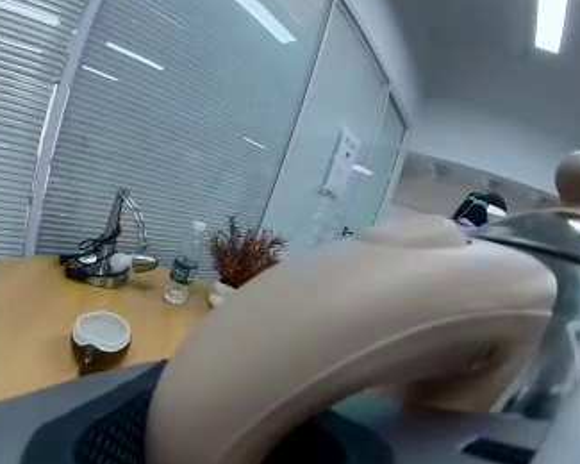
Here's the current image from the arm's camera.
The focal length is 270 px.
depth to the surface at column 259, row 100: 117.2 centimeters
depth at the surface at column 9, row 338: 26.2 centimeters
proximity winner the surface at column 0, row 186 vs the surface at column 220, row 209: the surface at column 0, row 186
